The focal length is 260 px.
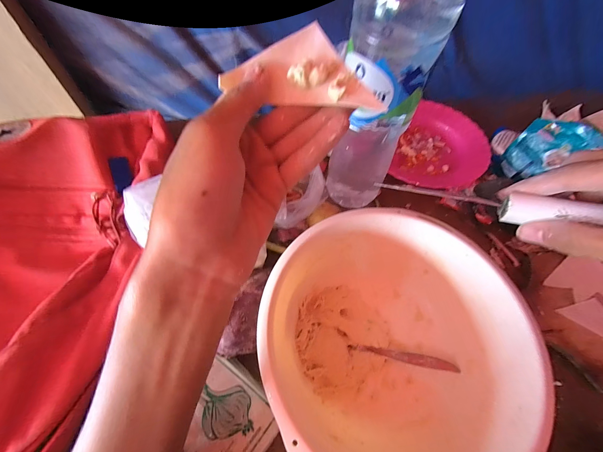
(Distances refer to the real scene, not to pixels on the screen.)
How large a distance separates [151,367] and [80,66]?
0.815 metres

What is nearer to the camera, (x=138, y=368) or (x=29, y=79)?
(x=138, y=368)

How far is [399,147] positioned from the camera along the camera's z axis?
1.565 ft

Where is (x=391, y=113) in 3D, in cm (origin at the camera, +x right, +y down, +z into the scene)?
(9.1, -11.3, 25.8)

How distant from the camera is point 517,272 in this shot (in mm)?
349

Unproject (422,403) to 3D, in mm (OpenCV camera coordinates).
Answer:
(130, 191, 276)

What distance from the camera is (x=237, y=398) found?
9.65 inches

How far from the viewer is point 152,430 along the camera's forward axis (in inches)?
5.60

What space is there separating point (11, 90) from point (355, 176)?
0.820 meters

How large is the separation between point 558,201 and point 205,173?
0.224 meters

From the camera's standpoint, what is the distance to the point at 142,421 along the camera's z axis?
0.138 m

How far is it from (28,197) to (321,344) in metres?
0.435

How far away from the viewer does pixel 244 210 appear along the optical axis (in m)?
0.147

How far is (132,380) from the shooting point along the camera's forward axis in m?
0.129

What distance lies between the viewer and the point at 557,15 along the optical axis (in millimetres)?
672

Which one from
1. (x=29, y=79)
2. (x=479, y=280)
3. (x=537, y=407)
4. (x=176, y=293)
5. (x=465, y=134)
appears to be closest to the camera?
(x=176, y=293)

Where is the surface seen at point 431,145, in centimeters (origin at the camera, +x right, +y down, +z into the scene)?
(24.2, -15.1, 47.9)

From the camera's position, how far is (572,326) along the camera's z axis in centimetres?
31.0

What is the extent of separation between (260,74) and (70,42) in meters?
0.735

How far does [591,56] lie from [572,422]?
1016 mm

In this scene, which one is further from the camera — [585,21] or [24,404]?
[585,21]

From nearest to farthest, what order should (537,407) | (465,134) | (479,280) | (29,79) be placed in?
(537,407) < (479,280) < (465,134) < (29,79)
